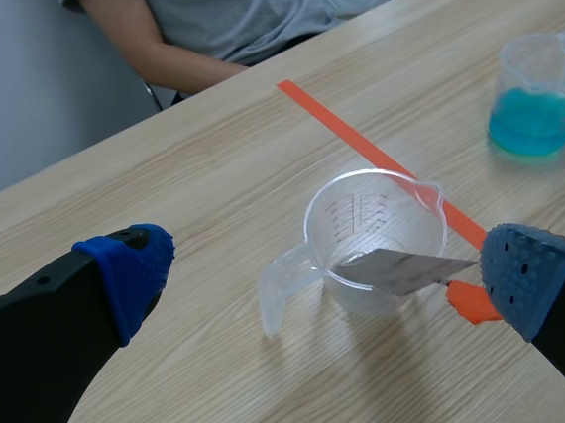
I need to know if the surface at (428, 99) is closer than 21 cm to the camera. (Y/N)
N

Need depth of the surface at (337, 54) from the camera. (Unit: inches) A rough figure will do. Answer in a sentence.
In this image, the depth of the surface at (337, 54) is roughly 21 in.

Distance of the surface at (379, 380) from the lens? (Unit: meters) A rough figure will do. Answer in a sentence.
In this image, the depth of the surface at (379, 380) is roughly 0.27 m.

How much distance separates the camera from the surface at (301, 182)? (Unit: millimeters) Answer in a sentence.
In this image, the depth of the surface at (301, 182) is roughly 407 mm.

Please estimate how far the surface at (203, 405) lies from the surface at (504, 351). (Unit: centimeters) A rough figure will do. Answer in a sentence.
A string stretched from the surface at (203, 405) to the surface at (504, 351) would measure 22 cm.

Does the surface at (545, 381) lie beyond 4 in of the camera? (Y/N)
Y

